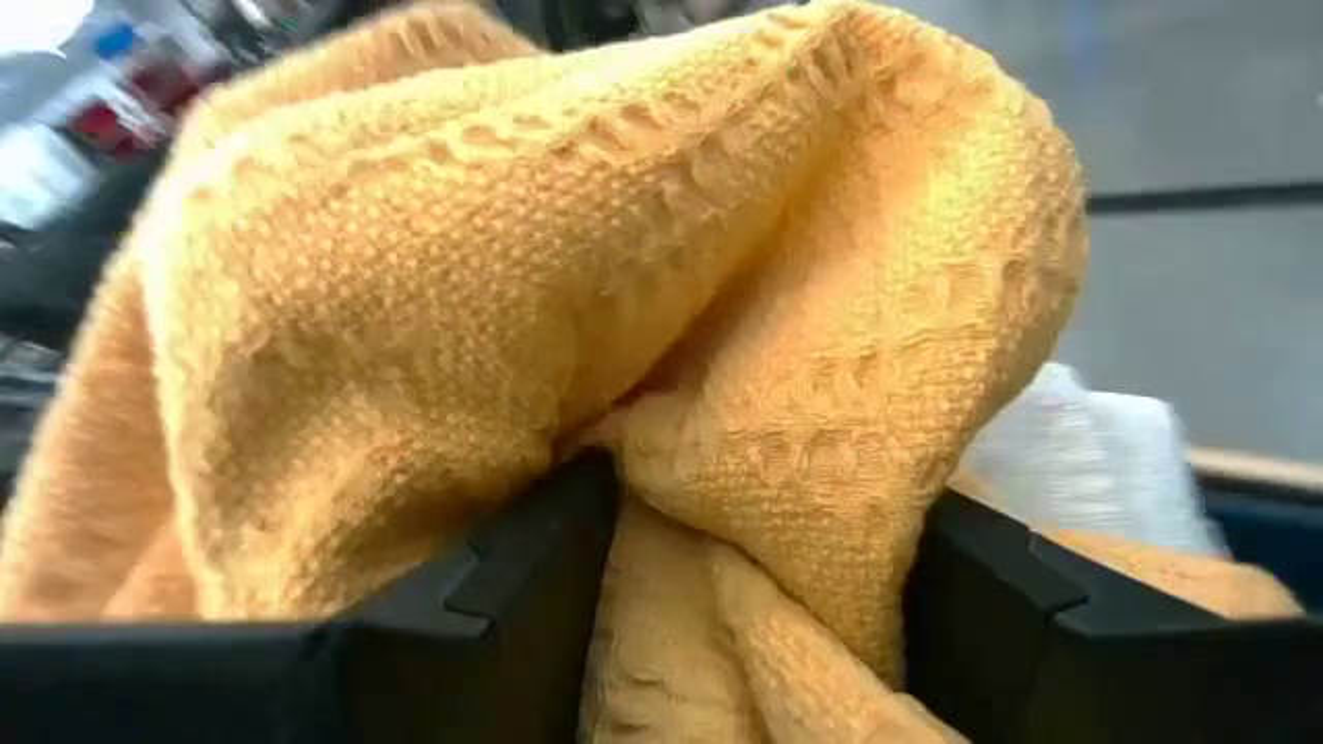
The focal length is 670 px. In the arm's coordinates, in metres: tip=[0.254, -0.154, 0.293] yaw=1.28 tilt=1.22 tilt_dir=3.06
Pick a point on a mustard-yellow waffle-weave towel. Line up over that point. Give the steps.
Mustard-yellow waffle-weave towel: at (683, 333)
Spot straight below the gripper: (724, 487)
Gap right in the image ≈ 0.008 m (measured parallel to the ground, though from here the point appears left of the landing spot)
Gap up in the image ≈ 0.005 m
Image right, in the arm's axes = (cos(yaw), sin(yaw)) = (cos(1.28), sin(1.28)) = (0.287, 0.958)
Image up, in the arm's axes = (-sin(yaw), cos(yaw)) = (-0.958, 0.287)
Move = gap right × image right + gap up × image up = 0.008 × (0.287, 0.958) + 0.005 × (-0.958, 0.287) = (-0.002, 0.009) m
New position = tip + move = (0.254, -0.154) + (-0.002, 0.009) = (0.252, -0.145) m
Distance to move = √((-0.002)² + 0.009²) = 0.009 m
Lined up before the move (within 0.02 m)? 0.009 < 0.02, so yes
